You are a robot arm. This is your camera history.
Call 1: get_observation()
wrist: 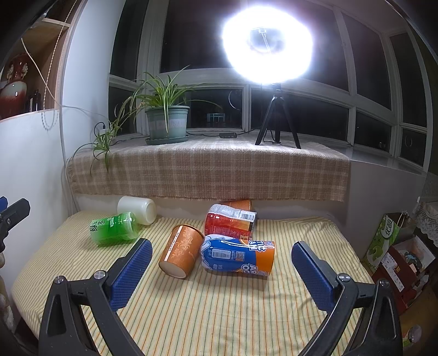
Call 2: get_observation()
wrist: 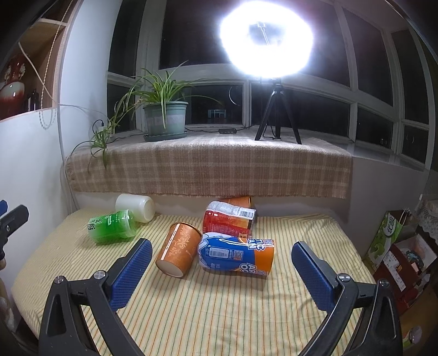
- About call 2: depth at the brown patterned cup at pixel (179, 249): 260 mm
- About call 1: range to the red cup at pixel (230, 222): 322 mm
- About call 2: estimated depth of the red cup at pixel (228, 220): 314 mm
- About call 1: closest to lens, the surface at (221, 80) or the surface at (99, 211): the surface at (99, 211)
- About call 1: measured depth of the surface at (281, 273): 273 mm
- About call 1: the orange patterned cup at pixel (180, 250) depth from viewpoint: 265 mm
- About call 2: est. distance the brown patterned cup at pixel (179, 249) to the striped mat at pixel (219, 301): 107 mm
